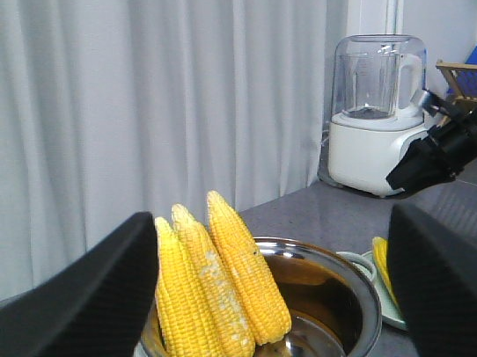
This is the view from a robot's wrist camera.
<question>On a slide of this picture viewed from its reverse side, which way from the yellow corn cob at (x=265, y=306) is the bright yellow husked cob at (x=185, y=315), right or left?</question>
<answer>Right</answer>
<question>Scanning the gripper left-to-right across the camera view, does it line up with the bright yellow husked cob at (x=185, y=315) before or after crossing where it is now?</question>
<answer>Before</answer>
